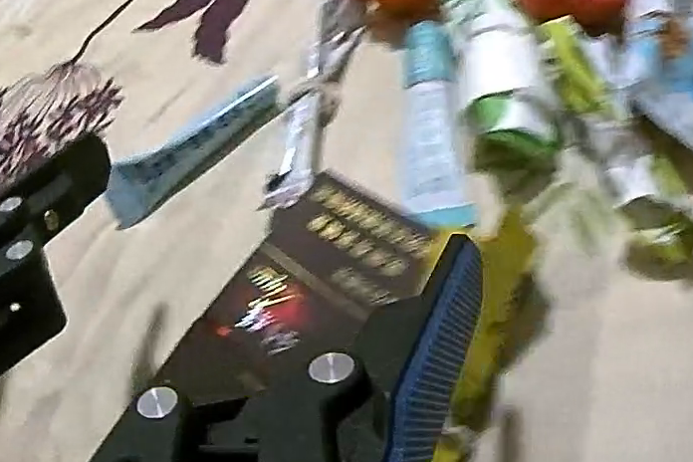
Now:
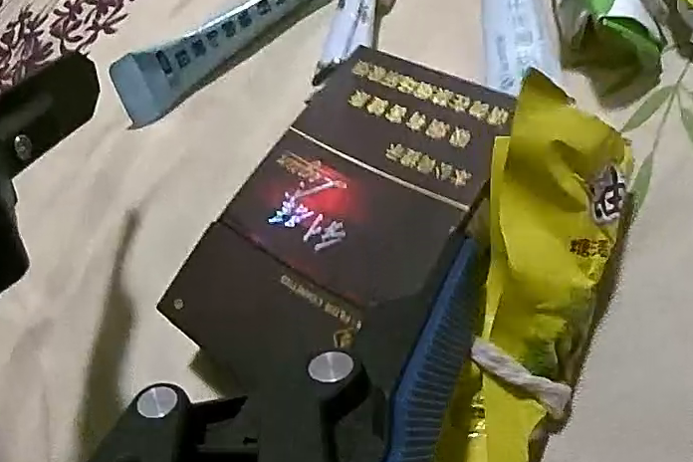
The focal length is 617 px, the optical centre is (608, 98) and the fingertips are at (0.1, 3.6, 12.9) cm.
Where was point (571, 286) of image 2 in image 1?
[476, 374]
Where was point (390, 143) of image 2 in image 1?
[338, 267]
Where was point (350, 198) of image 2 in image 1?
[304, 311]
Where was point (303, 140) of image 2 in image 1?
[267, 258]
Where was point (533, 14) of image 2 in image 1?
[443, 125]
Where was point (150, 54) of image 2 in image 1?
[131, 164]
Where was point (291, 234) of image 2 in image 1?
[254, 338]
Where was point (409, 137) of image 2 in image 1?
[354, 263]
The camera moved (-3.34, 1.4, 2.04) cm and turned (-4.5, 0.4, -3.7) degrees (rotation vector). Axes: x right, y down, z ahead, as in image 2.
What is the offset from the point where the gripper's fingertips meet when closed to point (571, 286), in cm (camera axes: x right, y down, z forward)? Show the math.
Match in image 1: (476, 374)
Lens distortion: too large to triangulate
Depth by eye ≈ 11.2 cm
Right of the camera = (x - centre x) · depth / focal length = (571 - 608) · 11.2 / 617 = -0.7 cm
Down from the camera = (y - centre y) · depth / focal length = (286 - 98) · 11.2 / 617 = 3.4 cm
From the fingertips = (right, down, depth) - fingertips = (-0.7, 3.4, 11.2) - (0.1, 3.6, 12.9) = (-0.8, -0.2, -1.7) cm
Is that point where the fingertips would close? yes
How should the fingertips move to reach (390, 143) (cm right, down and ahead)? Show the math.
Match in image 1: (338, 267)
Lens distortion: too large to triangulate
Depth by eye ≈ 13.4 cm
Right of the camera ≈ -5.0 cm
Down from the camera ≈ 1.0 cm
From the fingertips = (right, down, depth) - fingertips = (-5.0, 1.0, 13.4) - (0.1, 3.6, 12.9) = (-5.1, -2.6, 0.5) cm
Is that point where the fingertips would close? no
